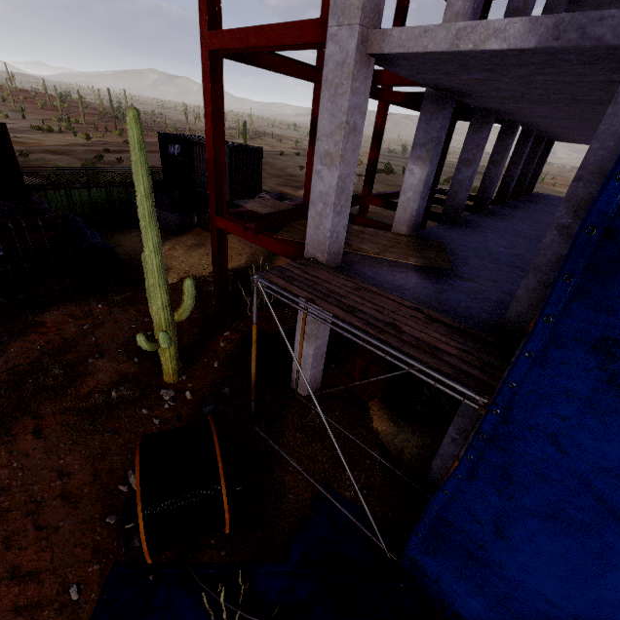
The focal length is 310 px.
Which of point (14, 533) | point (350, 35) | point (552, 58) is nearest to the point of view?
point (552, 58)

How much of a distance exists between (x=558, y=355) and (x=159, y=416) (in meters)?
7.87

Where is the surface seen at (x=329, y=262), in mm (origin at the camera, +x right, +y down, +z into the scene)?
(408, -1016, 6686)

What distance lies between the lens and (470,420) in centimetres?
550

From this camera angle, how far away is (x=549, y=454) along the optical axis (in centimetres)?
311

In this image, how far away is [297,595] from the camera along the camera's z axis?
15.6 feet

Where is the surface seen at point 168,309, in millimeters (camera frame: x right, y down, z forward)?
(-3361, -15, 7405)

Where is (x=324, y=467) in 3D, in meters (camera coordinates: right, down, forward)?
(0.31, 3.45, 6.84)

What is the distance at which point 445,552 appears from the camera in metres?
4.48

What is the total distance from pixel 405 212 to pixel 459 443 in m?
6.34

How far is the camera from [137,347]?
954cm

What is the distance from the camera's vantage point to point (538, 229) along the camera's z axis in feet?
42.1

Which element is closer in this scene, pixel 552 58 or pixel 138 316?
pixel 552 58

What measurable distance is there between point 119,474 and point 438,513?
5.97m

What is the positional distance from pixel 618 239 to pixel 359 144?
457 centimetres

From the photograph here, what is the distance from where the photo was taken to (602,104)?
673cm

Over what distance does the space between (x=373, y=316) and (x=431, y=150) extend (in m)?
5.95

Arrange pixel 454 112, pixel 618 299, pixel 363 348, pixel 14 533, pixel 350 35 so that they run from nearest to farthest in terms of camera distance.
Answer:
pixel 618 299
pixel 350 35
pixel 14 533
pixel 363 348
pixel 454 112

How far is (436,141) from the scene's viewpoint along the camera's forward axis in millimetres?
8120

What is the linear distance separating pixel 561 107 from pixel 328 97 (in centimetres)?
664

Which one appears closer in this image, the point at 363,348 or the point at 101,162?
the point at 363,348

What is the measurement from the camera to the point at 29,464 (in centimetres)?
623

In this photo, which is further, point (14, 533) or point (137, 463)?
point (14, 533)
